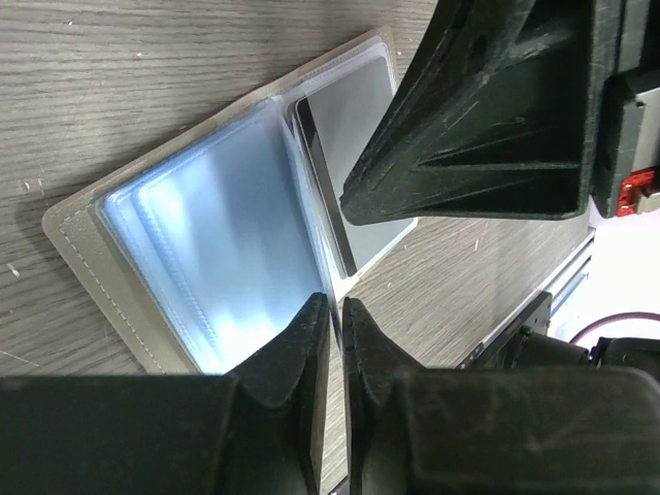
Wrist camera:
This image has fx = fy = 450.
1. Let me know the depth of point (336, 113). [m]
Roughly 0.185 m
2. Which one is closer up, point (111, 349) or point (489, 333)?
Point (111, 349)
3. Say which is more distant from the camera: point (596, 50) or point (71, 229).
Point (71, 229)
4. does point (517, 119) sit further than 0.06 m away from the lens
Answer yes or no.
Yes
